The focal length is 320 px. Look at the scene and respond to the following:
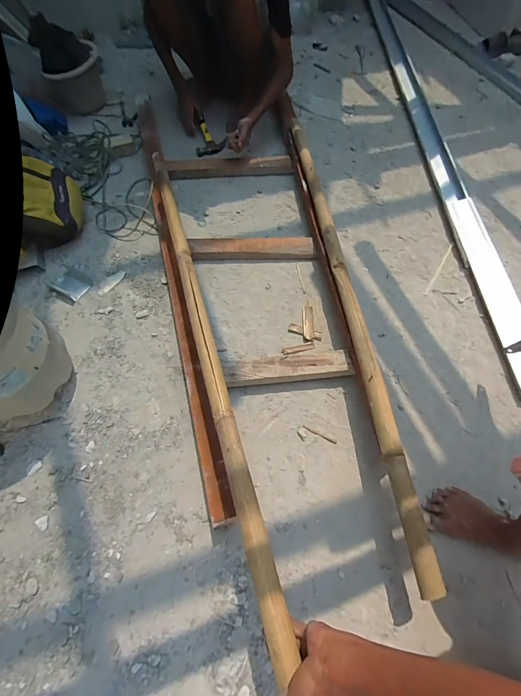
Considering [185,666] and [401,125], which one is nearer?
[185,666]

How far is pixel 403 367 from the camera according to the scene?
34.07 inches

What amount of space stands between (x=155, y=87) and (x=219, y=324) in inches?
46.14

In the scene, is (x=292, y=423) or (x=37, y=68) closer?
(x=292, y=423)

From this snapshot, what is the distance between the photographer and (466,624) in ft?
2.071

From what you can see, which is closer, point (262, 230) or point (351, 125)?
point (262, 230)

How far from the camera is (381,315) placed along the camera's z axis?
93.5 centimetres

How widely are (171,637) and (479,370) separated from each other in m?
0.947

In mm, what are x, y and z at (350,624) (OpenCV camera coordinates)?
(175, 537, 615)

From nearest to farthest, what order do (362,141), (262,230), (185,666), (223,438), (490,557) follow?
(223,438)
(185,666)
(490,557)
(262,230)
(362,141)

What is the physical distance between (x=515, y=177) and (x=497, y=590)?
4.702 ft

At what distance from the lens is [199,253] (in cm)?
96.4

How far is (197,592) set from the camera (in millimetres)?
630

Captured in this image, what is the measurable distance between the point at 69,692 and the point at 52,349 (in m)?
0.636

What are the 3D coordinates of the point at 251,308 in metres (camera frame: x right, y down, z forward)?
(-0.026, -0.116, 0.926)

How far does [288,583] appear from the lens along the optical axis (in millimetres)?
646

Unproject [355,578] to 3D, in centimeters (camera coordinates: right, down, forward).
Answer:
(19.7, 47.7, 65.6)

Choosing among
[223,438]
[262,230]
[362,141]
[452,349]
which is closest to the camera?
[223,438]

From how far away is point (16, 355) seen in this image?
2.071ft

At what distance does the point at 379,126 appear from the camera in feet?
4.509

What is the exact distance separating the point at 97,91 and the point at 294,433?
150.6 cm

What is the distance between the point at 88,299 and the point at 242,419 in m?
0.568

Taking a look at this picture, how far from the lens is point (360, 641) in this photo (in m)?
0.344
